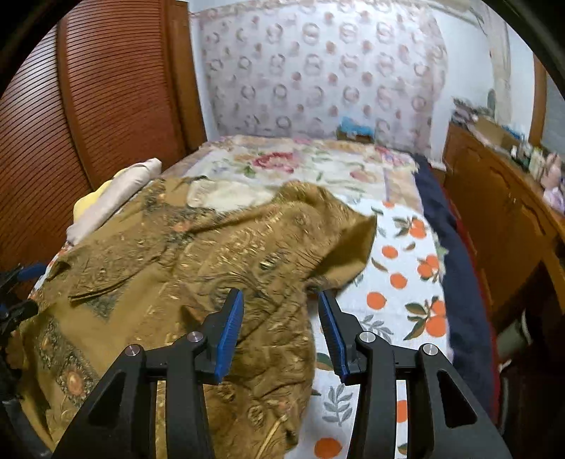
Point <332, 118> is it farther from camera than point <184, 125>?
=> Yes
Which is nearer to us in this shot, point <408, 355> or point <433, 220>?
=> Point <408, 355>
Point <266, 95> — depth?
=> 1.667 metres
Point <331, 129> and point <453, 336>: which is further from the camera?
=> Point <331, 129>
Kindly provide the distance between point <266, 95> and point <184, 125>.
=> 0.918 metres
